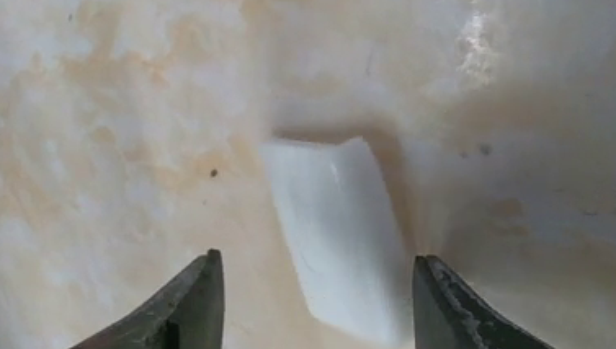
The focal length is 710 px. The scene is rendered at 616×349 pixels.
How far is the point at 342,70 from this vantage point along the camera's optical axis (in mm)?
146

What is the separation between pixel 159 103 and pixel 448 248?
92 mm

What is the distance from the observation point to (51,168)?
10.15 inches

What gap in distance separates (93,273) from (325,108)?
15.2 centimetres

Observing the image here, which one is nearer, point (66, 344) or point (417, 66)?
point (417, 66)

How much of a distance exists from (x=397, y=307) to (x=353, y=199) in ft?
0.089

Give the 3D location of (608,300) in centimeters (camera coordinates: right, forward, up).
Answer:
(5.5, 12.6, -2.3)

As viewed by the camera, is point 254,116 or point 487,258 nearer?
point 487,258

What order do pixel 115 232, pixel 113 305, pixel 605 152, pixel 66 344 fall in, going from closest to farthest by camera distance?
pixel 605 152 → pixel 115 232 → pixel 113 305 → pixel 66 344

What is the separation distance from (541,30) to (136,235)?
0.525 feet

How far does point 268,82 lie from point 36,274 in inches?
7.59

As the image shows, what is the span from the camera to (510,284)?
0.456 feet

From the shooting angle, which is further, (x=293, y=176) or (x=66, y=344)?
(x=66, y=344)

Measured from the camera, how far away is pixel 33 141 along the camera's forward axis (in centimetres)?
25.8

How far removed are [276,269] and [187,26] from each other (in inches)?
2.63

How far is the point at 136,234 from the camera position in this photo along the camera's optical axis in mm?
235

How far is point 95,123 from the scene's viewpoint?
223 millimetres

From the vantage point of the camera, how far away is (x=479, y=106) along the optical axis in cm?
12.8

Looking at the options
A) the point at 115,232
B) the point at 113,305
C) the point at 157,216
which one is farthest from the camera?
the point at 113,305

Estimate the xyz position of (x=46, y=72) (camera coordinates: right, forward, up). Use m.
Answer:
(-0.084, 0.231, 0.033)

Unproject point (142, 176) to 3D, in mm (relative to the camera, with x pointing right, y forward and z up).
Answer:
(-50, 217, -1)

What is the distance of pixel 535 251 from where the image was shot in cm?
13.2

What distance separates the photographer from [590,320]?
0.130 metres
